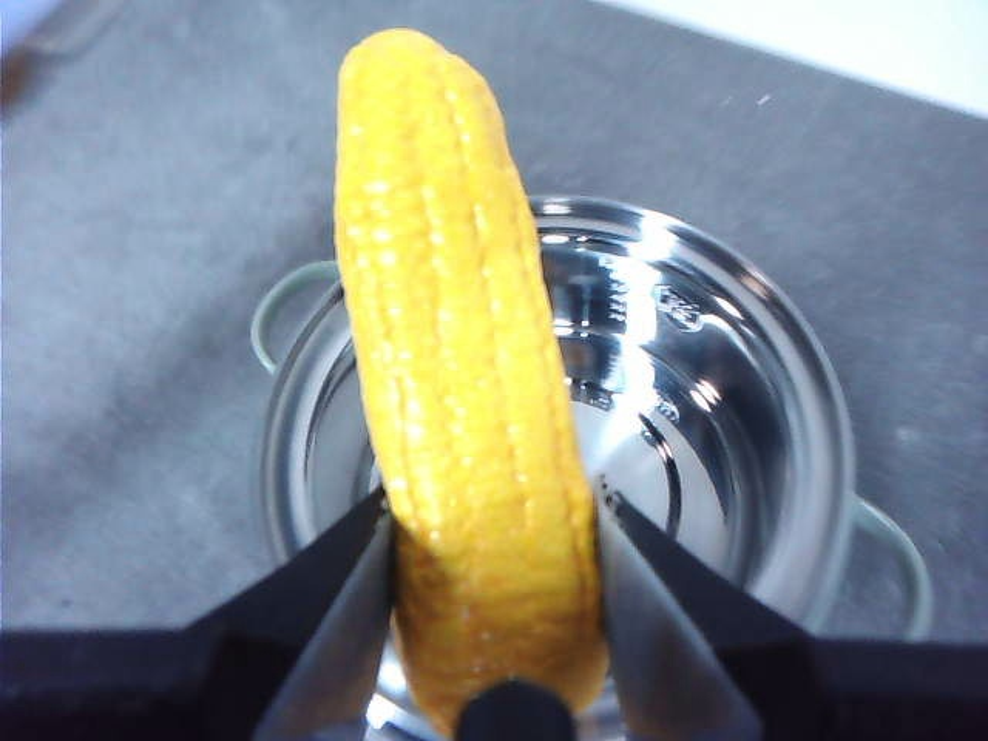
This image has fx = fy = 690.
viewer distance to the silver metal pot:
13.4 inches
